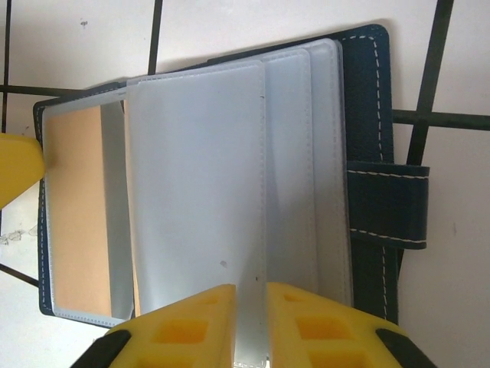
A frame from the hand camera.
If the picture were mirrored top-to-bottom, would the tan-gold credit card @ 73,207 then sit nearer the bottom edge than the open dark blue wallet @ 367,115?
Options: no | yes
no
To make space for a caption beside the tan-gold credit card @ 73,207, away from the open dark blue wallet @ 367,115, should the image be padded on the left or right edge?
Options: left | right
left
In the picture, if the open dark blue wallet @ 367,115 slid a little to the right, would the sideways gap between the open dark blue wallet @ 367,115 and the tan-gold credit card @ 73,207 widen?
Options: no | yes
yes
